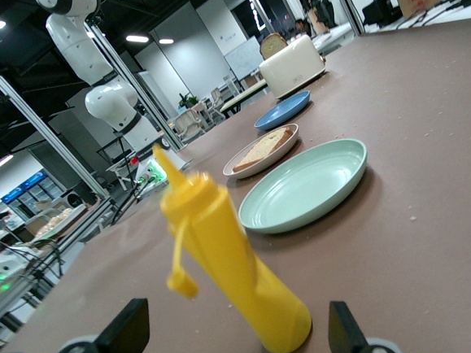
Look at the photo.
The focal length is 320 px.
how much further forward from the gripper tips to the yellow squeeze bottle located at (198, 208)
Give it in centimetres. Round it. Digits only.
3
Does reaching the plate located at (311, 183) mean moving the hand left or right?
right
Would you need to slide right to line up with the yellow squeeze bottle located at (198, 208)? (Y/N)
N
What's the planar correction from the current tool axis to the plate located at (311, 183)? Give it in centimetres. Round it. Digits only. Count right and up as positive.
9, 4
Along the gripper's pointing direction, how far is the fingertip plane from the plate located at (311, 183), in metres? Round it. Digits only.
0.30
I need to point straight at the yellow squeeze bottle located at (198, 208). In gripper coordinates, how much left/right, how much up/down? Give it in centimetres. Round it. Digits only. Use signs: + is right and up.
-3, 5
